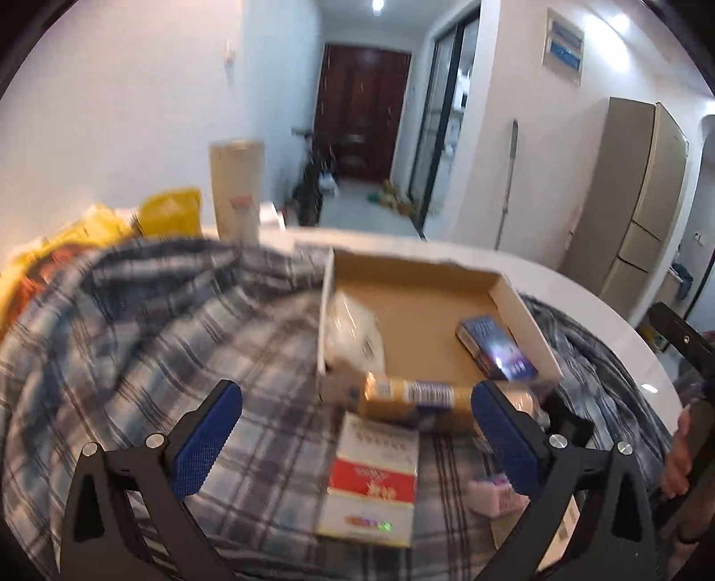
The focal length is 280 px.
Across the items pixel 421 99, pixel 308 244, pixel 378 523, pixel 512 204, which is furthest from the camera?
pixel 421 99

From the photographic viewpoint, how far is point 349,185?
3.721 meters

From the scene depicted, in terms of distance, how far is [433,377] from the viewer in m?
0.244

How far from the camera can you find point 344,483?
0.133 meters

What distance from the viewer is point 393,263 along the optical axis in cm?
34.0

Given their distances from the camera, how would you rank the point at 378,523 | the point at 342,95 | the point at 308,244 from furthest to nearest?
the point at 342,95 → the point at 308,244 → the point at 378,523

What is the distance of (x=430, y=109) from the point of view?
91.17 inches

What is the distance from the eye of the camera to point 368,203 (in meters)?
3.124

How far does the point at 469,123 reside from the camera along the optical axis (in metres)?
1.305

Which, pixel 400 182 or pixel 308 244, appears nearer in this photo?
pixel 308 244

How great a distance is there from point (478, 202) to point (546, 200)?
0.504m

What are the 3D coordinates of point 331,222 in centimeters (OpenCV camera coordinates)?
(-24.3, -64.3, 253.1)

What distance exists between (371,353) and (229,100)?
1337 millimetres

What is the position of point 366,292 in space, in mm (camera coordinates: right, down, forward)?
(11, 2, 334)

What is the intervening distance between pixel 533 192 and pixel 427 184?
46.87 inches

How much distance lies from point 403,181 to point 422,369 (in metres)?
3.321

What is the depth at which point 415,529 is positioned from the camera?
5.06 inches

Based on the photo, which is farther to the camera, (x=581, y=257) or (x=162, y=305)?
(x=581, y=257)

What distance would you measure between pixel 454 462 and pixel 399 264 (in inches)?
9.30

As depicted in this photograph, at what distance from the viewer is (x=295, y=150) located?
2.630 m

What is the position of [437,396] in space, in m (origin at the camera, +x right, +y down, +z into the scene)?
(0.052, 0.068, 0.164)

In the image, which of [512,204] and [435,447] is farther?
[512,204]

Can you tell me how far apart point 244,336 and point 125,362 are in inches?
5.09
